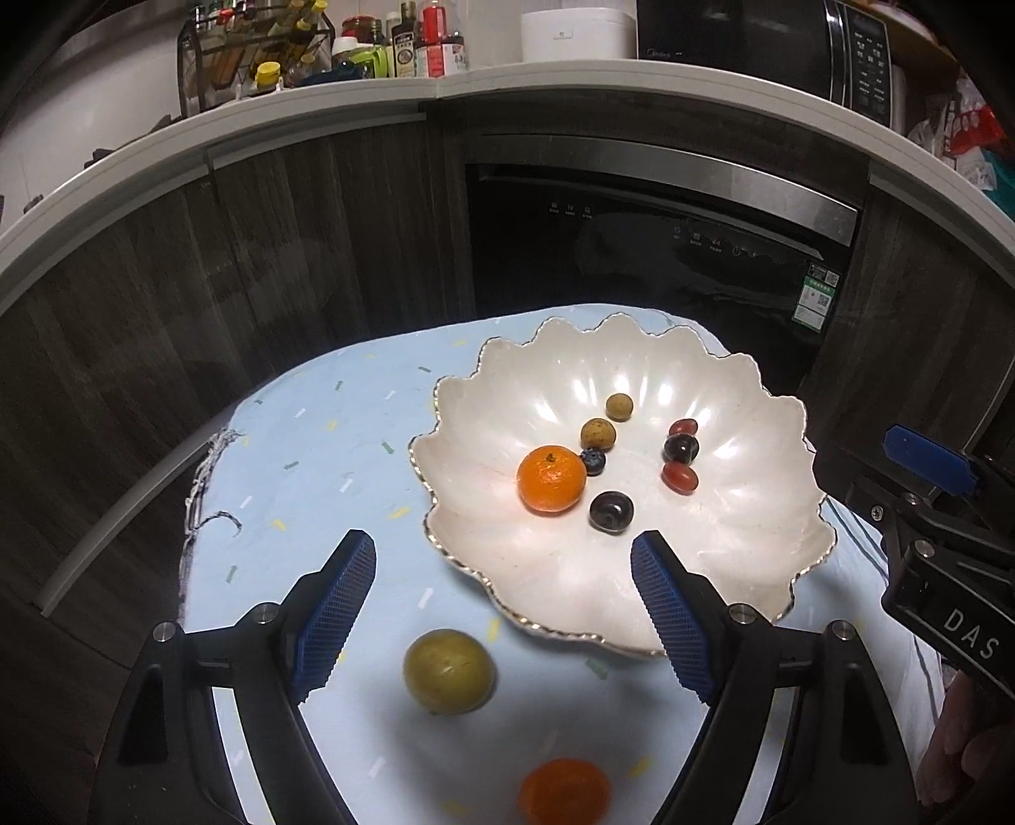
**Question:** If a cord tied at the lens exactly reached the mandarin seen at x=551, y=478, would it be too short for the green fruit seen at x=450, y=671?
**Answer:** No.

**Question:** If this photo were rotated 180 degrees, which would then sit nearer the top edge, the green fruit seen at x=450, y=671 or the mandarin seen at x=551, y=478?
**Answer:** The green fruit.

